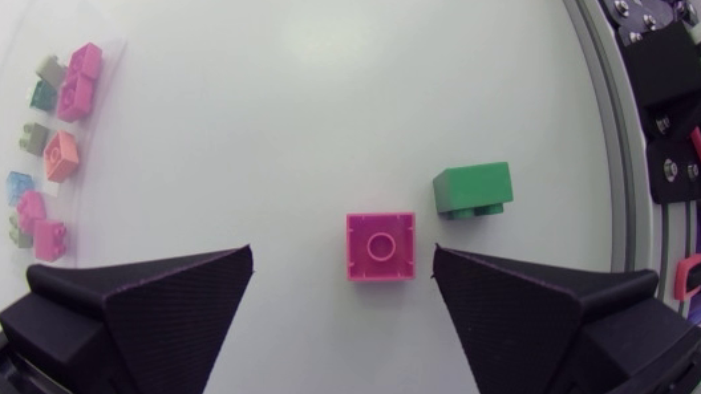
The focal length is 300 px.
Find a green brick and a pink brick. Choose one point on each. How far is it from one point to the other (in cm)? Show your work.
Green brick: at (474, 191), depth ≈ 12.5 cm
Pink brick: at (379, 232), depth ≈ 13.8 cm
Gap across the image ≈ 4.6 cm
Depth gap = 13.8 - 12.5 = 1.3 cm
Straight-line distance = √(gap across the image² + depth gap²) = √(4.6² + 1.3²) = 4.8 cm
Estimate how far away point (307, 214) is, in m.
0.162
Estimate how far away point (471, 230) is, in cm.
15.2
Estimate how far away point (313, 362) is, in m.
0.148
